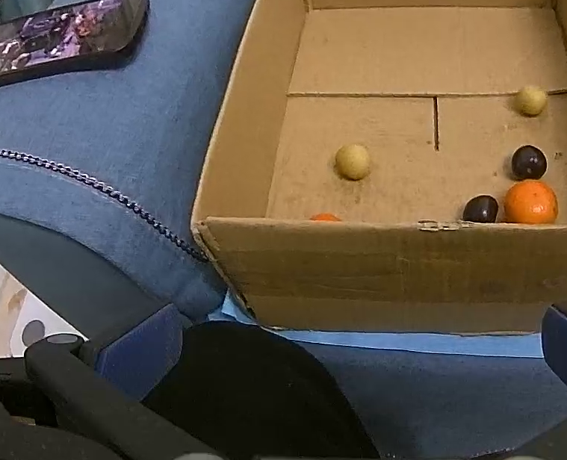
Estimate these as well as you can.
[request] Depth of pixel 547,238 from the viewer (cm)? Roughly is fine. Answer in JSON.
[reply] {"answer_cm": 27}
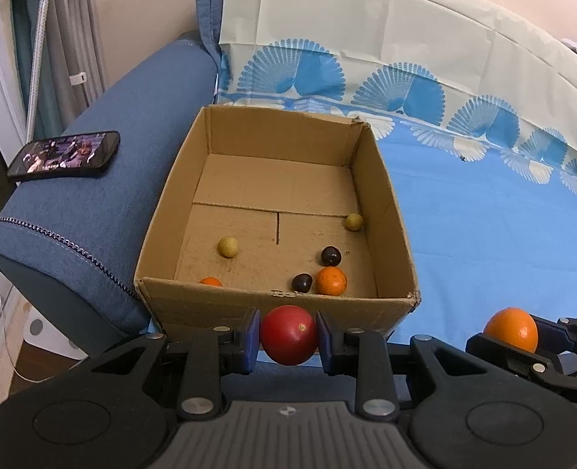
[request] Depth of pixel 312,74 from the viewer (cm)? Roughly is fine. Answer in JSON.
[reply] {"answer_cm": 70}
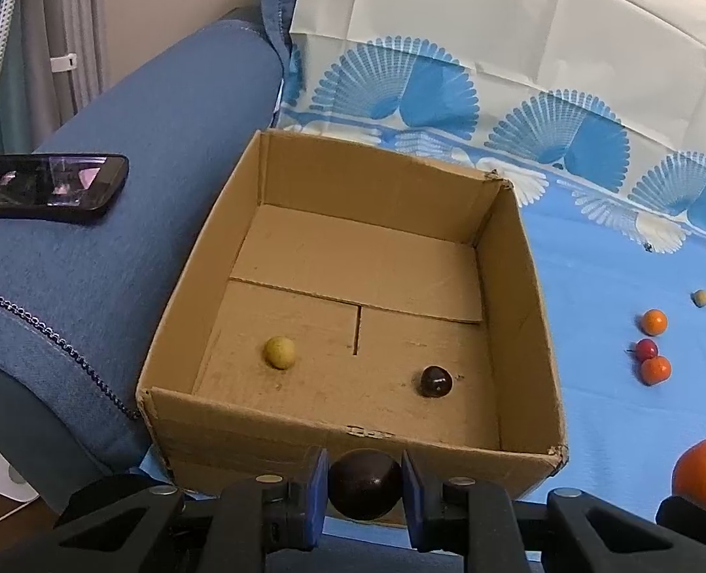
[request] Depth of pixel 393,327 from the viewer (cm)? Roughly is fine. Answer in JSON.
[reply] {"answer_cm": 47}
